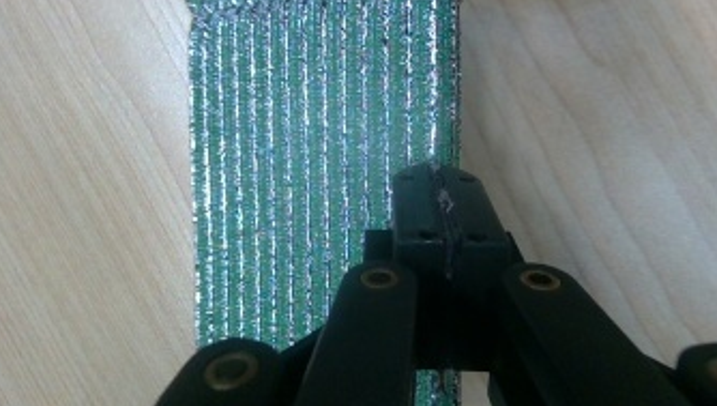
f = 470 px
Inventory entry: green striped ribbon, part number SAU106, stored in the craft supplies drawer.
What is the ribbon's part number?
SAU106
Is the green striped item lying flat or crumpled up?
It is lying flat.
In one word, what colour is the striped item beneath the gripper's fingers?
Green
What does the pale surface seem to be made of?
Light-coloured wood
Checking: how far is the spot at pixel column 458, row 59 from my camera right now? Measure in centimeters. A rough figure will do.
13cm
